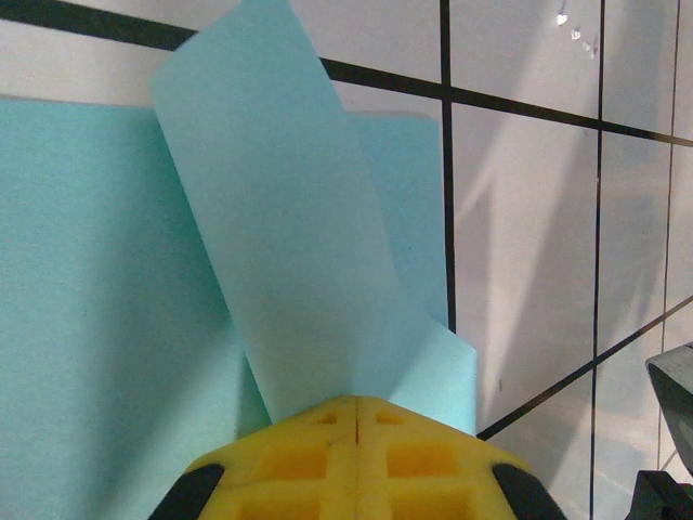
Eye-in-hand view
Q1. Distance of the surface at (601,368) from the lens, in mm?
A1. About 191 mm from the camera.

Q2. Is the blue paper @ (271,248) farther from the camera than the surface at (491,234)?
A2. no

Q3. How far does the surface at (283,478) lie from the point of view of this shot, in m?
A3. Estimated at 0.071 m.

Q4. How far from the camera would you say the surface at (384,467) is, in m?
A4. 0.064 m.

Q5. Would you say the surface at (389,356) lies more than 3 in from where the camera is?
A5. yes

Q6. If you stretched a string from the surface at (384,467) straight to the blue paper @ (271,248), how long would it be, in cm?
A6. I get 4.0 cm.

